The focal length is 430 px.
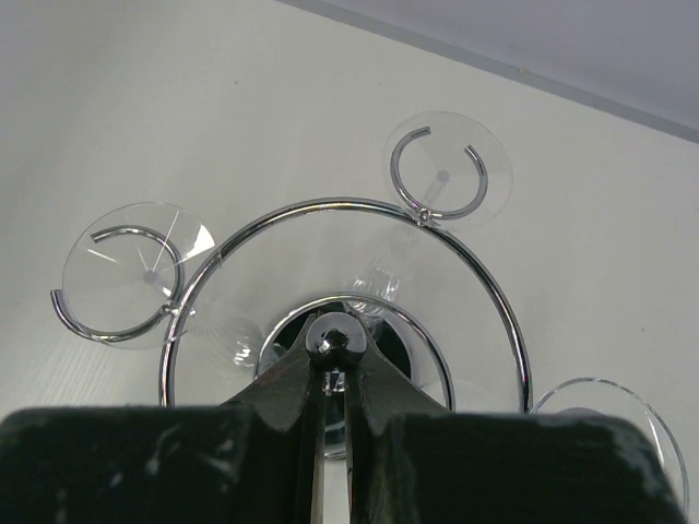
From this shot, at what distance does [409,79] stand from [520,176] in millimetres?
167

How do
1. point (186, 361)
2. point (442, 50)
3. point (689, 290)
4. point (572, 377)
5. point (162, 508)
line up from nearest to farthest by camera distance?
point (162, 508)
point (186, 361)
point (572, 377)
point (689, 290)
point (442, 50)

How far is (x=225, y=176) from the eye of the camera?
43.4 centimetres

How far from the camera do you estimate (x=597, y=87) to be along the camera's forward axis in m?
0.515

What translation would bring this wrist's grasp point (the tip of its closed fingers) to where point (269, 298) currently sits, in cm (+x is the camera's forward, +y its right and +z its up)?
(25.3, -7.2, -1.1)

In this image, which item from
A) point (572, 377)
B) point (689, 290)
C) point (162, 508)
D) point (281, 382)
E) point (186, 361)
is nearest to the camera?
point (162, 508)

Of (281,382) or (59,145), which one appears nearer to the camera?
(281,382)

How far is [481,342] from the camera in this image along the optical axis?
0.411m

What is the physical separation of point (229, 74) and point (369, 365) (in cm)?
45.9

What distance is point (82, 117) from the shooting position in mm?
439

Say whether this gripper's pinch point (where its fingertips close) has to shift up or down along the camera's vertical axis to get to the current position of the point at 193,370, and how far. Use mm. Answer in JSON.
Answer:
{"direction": "down", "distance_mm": 73}

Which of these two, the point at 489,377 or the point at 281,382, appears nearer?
the point at 281,382

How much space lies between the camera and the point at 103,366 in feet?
1.225

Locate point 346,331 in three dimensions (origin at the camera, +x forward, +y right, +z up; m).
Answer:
(0.124, -0.001, -0.019)

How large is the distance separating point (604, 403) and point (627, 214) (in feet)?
0.677

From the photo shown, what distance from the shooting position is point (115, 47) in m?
0.466

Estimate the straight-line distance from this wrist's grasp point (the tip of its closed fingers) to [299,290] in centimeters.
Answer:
26.2

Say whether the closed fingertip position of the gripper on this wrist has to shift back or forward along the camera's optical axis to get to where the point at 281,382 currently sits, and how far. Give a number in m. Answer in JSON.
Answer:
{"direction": "back", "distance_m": 0.062}

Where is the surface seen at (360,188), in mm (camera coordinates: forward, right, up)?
(444, 12, 80)

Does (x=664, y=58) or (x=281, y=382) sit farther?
(x=664, y=58)

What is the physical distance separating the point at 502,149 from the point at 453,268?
15.1cm

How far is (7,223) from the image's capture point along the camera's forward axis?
1.315 feet

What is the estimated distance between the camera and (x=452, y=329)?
1.350ft

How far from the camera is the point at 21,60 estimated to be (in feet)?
1.479

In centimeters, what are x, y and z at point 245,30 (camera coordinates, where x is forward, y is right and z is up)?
(48.8, -12.0, 27.1)

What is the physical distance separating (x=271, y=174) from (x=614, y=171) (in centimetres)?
38.2

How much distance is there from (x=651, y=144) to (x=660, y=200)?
71mm
